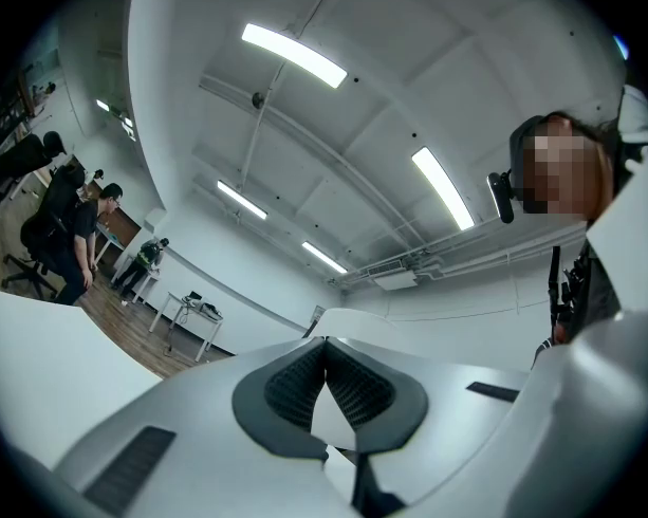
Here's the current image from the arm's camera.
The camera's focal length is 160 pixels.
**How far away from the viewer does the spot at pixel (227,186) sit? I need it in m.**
2.58

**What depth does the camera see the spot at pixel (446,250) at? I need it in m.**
2.51

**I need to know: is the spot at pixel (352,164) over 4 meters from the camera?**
No.

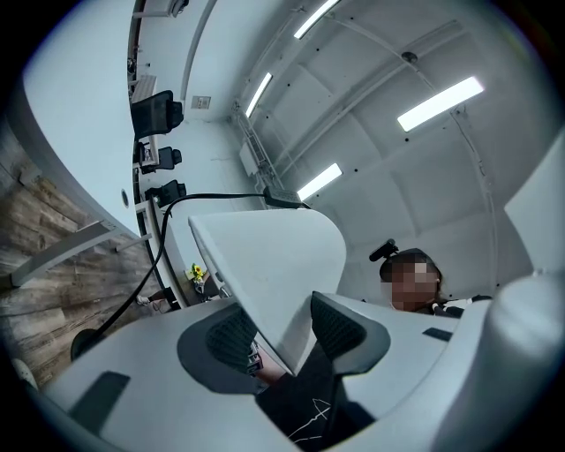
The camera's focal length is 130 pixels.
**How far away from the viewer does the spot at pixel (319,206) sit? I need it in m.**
3.04

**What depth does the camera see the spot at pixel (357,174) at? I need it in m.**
2.19

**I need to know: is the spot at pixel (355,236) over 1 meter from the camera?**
Yes.

